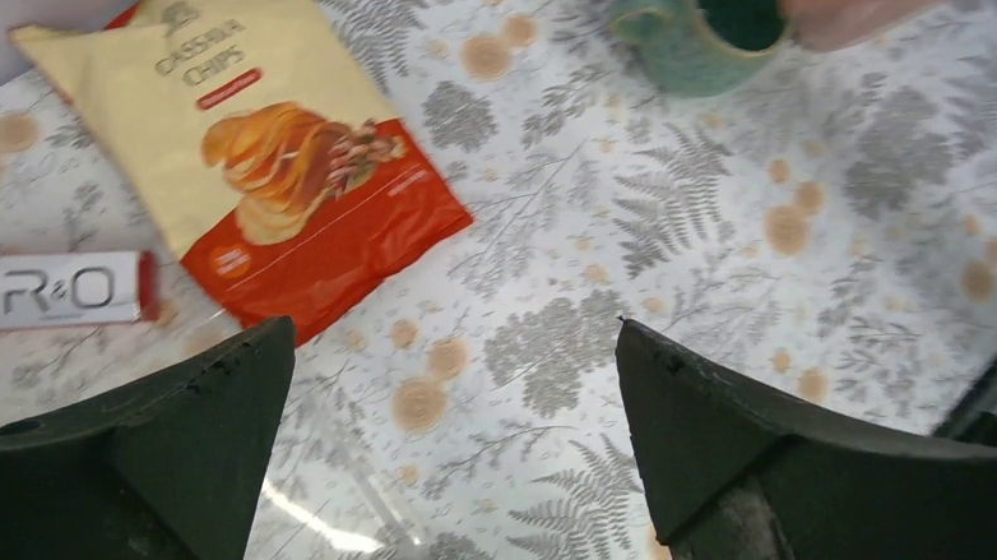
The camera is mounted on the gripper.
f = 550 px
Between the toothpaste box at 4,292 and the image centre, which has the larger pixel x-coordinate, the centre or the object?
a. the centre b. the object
a
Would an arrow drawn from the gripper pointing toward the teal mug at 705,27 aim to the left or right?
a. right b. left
a
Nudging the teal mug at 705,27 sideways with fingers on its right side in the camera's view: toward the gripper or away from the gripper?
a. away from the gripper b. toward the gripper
b
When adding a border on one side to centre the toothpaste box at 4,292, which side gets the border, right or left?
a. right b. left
b
